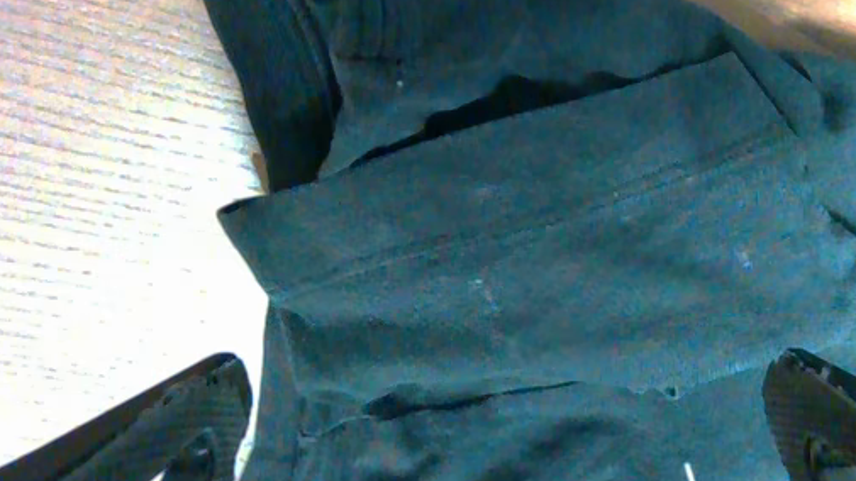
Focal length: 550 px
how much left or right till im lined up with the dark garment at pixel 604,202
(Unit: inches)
From here, 0.9 in to the right.

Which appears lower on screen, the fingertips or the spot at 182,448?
The spot at 182,448 is lower in the photo.

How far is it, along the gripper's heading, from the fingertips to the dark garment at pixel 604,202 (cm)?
Close to 4.3 cm.

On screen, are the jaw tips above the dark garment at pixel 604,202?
No.

